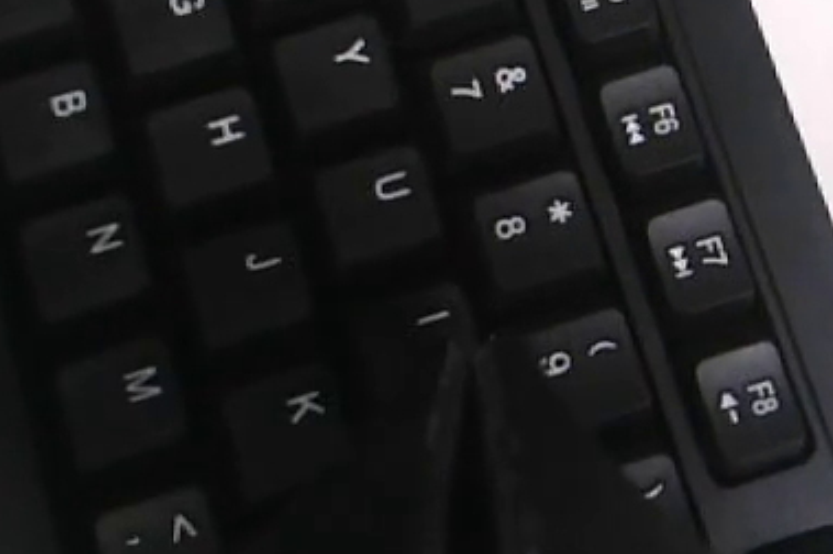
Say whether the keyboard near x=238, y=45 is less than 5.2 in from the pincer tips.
yes
